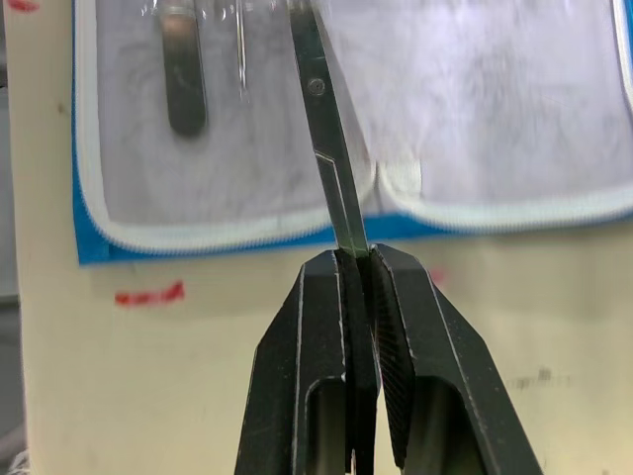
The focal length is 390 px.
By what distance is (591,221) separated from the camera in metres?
0.133

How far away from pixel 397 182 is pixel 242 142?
5.0 centimetres

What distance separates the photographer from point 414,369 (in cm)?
5.7

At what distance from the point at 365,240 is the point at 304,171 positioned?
31 millimetres

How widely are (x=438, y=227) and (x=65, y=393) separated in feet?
0.423

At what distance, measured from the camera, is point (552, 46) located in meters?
0.128

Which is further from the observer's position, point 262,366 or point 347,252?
point 347,252

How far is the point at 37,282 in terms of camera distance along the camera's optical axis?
0.381 ft

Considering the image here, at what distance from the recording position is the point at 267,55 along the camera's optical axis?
0.402ft

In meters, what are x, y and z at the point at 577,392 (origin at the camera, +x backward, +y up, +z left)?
(-0.139, -0.057, -0.095)

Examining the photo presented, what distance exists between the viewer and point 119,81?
11.8 centimetres

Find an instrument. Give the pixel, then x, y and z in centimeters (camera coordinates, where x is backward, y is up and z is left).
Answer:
(326, 148), at (-11.9, 2.6, -0.3)

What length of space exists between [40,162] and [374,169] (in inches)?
4.07

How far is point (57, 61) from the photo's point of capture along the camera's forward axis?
11.9 centimetres

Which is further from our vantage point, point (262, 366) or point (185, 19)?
point (185, 19)

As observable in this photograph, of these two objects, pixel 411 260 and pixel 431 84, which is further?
pixel 431 84

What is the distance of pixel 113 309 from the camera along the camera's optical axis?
11.9 centimetres

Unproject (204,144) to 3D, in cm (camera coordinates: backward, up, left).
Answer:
(-12.0, 2.8, 3.5)
